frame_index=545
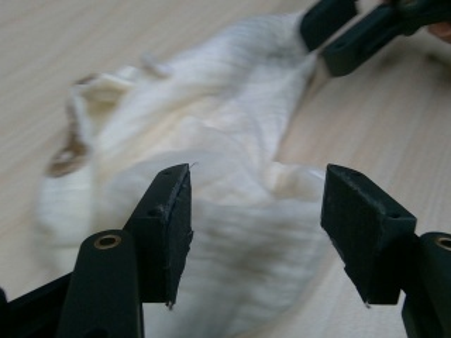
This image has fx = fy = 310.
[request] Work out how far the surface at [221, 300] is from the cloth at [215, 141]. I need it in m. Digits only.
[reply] 0.085
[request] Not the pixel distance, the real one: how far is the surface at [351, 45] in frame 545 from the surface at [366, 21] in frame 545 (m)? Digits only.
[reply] 0.019
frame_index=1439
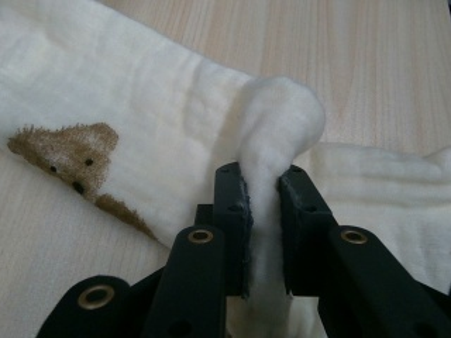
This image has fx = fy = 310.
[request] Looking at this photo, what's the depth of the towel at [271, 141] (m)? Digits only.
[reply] 0.111
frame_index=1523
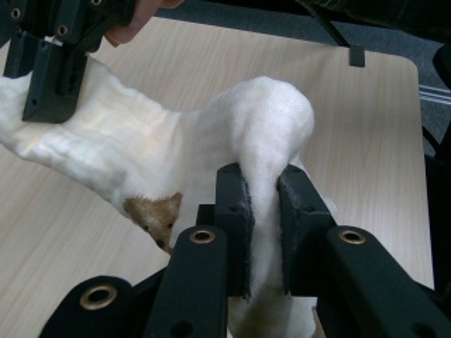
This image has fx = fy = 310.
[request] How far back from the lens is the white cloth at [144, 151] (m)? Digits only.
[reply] 0.166
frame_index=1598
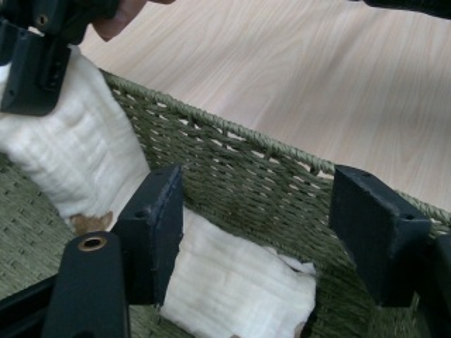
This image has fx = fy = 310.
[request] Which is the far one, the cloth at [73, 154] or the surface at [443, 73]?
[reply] surface at [443, 73]
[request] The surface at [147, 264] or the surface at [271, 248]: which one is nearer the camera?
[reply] surface at [147, 264]
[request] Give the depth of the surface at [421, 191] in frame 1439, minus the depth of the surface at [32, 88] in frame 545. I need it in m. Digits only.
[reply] -0.099
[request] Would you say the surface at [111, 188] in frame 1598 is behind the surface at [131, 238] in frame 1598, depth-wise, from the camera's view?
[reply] yes
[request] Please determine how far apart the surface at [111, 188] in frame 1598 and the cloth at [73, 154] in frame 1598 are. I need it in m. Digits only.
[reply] 0.036
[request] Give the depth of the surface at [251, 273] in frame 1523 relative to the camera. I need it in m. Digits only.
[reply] 0.087
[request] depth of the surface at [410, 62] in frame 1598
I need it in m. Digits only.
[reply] 0.402
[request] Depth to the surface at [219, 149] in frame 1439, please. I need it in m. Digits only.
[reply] 0.109
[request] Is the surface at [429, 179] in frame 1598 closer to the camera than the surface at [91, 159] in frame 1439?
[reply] no
